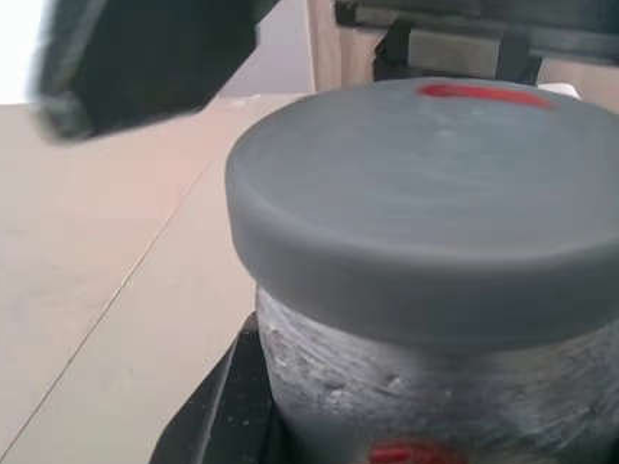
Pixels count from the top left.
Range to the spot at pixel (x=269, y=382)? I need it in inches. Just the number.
2.7
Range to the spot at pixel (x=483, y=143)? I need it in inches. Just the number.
2.4
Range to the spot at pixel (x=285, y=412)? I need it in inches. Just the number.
2.6
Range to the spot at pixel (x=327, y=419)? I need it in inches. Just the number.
2.3
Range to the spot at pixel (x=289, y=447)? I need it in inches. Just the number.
2.7
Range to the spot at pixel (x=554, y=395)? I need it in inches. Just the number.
2.1
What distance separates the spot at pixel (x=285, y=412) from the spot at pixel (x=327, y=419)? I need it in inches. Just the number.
0.3
